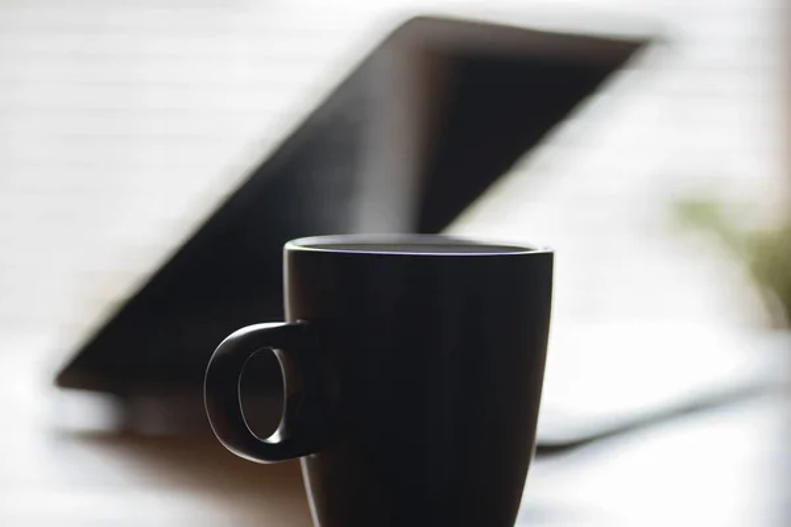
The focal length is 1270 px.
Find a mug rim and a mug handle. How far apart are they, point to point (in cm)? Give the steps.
Mug rim: pixel (409, 241), depth ≈ 43.2 cm
Mug handle: pixel (295, 393), depth ≈ 36.3 cm
Gap across the image ≈ 5.5 cm
Depth gap = 43.2 − 36.3 = 6.9 cm
Total distance = √(gap across the image² + depth gap²) = √(5.5² + 6.9²) = 8.8 cm
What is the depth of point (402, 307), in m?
0.35
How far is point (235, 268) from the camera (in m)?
0.64
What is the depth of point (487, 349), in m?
0.36
